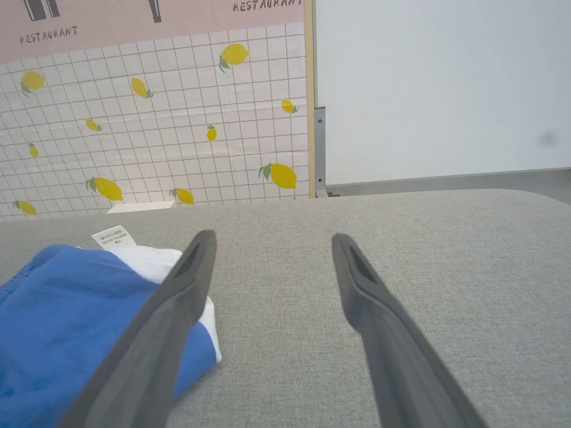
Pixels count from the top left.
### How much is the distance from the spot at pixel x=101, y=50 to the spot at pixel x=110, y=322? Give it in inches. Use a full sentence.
A string stretched from the spot at pixel x=101, y=50 to the spot at pixel x=110, y=322 would measure 33.3 in.

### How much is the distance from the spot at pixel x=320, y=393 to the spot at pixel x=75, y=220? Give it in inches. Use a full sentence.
A string stretched from the spot at pixel x=320, y=393 to the spot at pixel x=75, y=220 would measure 17.2 in.

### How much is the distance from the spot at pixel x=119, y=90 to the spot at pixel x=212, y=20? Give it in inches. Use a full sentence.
A string stretched from the spot at pixel x=119, y=90 to the spot at pixel x=212, y=20 would measure 12.8 in.

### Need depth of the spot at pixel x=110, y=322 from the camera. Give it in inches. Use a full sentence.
In this image, the depth of the spot at pixel x=110, y=322 is roughly 7.2 in.

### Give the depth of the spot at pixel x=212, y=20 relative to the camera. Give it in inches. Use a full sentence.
The spot at pixel x=212, y=20 is at a depth of 28.5 in.

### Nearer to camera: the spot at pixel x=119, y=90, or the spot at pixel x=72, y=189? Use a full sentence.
For the spot at pixel x=119, y=90 versus the spot at pixel x=72, y=189, closer to the camera is the spot at pixel x=119, y=90.

